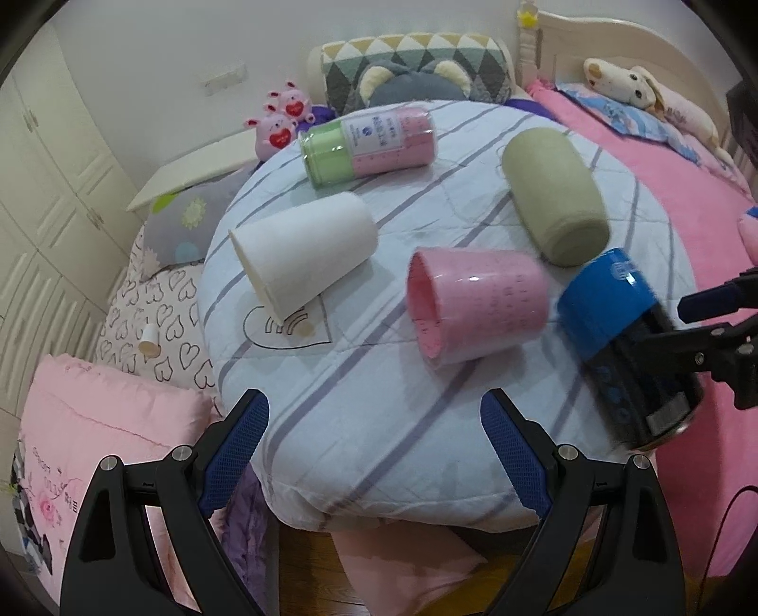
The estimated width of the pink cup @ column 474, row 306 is 5.6cm.
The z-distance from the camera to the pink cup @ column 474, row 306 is 13.2cm.
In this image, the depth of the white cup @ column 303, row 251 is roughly 16.8cm.
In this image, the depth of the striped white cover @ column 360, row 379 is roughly 17.4cm.
